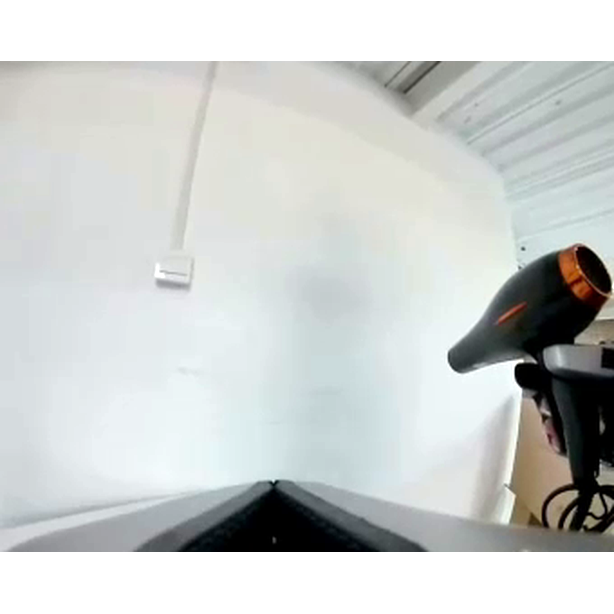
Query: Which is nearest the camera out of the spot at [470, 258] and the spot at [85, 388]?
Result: The spot at [85, 388]
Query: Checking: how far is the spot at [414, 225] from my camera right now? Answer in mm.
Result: 1139 mm
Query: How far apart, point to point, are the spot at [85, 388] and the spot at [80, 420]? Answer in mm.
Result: 83 mm
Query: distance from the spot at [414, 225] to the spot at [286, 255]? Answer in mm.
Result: 634 mm
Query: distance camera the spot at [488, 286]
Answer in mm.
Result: 1370 mm
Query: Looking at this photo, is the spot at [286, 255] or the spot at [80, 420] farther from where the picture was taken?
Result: The spot at [286, 255]
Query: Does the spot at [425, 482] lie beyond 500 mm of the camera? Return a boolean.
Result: True
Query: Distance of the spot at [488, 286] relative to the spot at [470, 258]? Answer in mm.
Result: 199 mm
